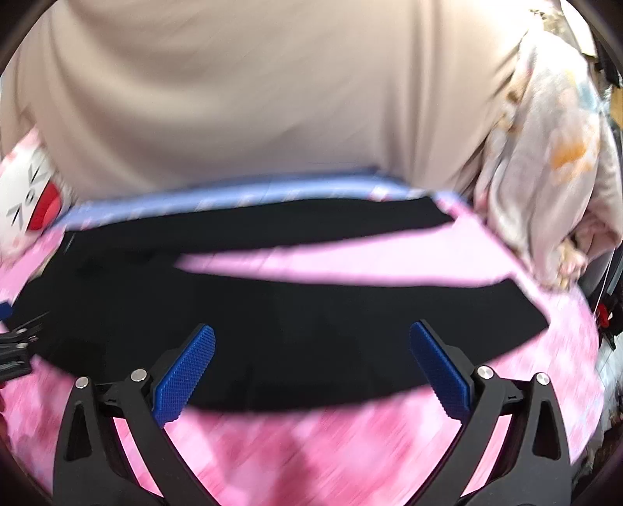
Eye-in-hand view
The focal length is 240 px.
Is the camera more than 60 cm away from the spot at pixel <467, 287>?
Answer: nope
